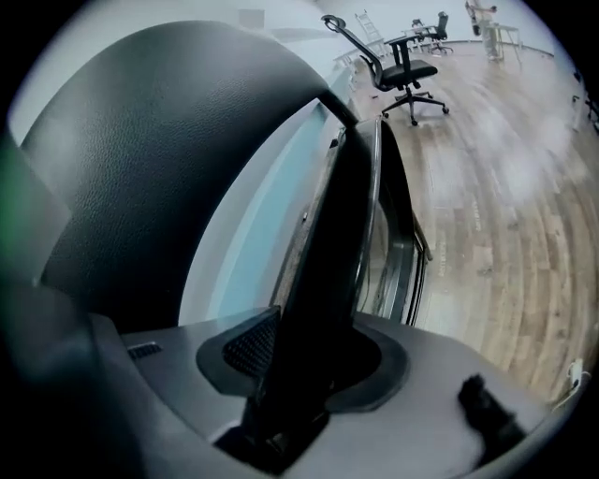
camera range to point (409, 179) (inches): 30.0
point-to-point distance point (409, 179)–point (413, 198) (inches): 6.6
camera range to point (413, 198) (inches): 27.9
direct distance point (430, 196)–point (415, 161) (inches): 13.2
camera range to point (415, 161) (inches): 30.3
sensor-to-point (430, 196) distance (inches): 25.3
